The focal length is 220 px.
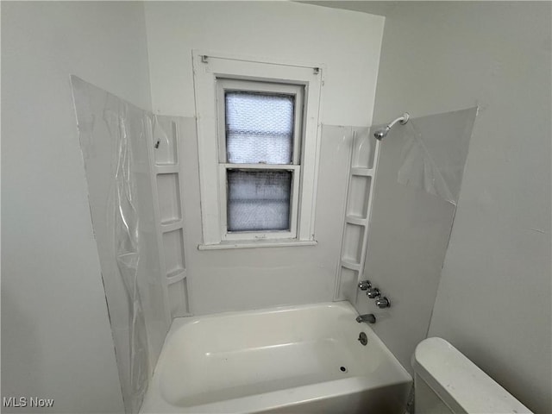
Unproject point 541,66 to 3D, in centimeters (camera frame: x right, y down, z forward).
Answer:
(74, -39, 62)

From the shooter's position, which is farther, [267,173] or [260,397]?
[267,173]

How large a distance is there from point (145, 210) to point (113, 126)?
0.40 meters

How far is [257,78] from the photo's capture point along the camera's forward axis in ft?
4.21

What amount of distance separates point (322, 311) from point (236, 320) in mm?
626

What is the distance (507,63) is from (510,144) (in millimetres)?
255

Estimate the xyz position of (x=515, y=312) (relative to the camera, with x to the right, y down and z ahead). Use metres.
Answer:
(0.73, 0.32, 0.68)

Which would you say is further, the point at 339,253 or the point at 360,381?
the point at 339,253

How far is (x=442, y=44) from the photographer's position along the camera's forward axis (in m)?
0.92

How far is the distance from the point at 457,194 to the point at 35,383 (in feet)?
4.36

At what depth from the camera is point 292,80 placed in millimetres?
1301

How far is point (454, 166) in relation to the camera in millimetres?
868

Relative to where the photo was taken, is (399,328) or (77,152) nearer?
(77,152)

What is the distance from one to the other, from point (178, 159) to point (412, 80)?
1273 millimetres

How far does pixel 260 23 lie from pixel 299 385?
2.10m

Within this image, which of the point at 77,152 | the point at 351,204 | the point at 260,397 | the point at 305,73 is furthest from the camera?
the point at 351,204

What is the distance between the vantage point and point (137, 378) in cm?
91

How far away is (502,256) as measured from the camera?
28.3 inches

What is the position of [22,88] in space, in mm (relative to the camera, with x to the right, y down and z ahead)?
(-501, -235, 443)

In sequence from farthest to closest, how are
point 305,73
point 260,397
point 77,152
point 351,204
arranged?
point 351,204 → point 305,73 → point 260,397 → point 77,152

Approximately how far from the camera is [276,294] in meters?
1.62

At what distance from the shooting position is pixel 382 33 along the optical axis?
1304 millimetres

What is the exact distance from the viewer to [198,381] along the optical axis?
4.44ft
